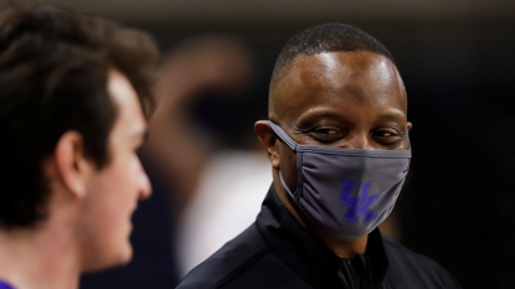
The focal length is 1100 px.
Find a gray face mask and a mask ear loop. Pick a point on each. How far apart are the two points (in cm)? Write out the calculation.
Gray face mask: at (345, 185), depth ≈ 121.9 cm
Mask ear loop: at (298, 160), depth ≈ 123.0 cm
Difference across the image ≈ 5.9 cm
Depth difference = 123.0 - 121.9 = 1.1 cm
Straight-line distance = √(difference across the image² + depth difference²) = √(5.9² + 1.1²) = 6.0 cm
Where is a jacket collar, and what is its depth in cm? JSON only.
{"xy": [315, 251], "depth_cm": 122.4}
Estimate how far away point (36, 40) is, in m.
0.926
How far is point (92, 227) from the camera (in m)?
0.946
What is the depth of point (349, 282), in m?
1.233
